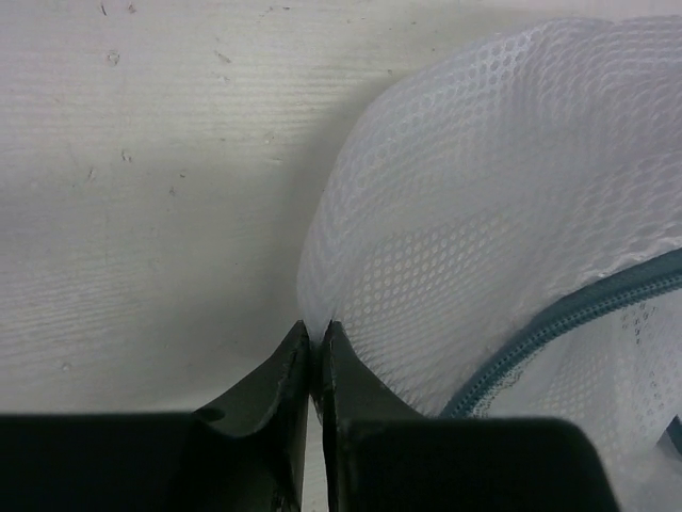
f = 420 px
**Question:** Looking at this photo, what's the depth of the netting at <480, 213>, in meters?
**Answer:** 0.173 m

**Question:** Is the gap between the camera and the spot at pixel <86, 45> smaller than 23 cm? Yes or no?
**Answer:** yes

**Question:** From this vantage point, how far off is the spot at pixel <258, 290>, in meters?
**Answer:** 0.162 m

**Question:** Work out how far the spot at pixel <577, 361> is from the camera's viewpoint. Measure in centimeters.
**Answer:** 19.9 cm

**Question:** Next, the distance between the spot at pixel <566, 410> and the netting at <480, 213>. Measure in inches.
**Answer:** 4.4 in

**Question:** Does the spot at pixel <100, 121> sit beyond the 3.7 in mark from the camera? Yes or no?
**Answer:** yes

